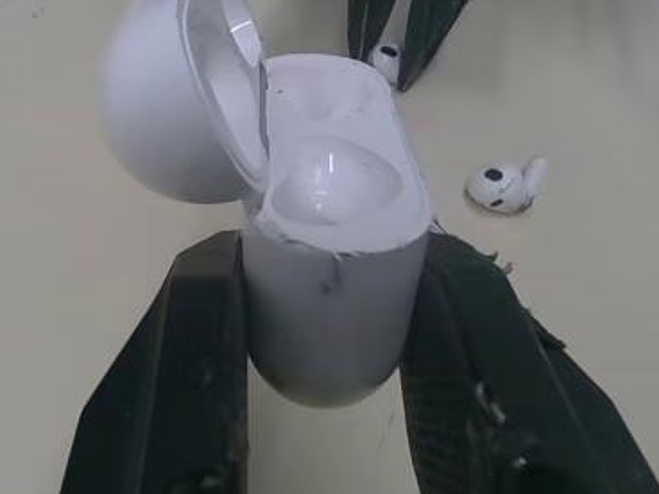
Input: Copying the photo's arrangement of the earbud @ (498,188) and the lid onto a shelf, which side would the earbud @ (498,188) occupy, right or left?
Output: Right.
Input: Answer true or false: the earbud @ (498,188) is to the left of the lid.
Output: False.
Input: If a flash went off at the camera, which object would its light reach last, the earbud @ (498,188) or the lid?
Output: The earbud.
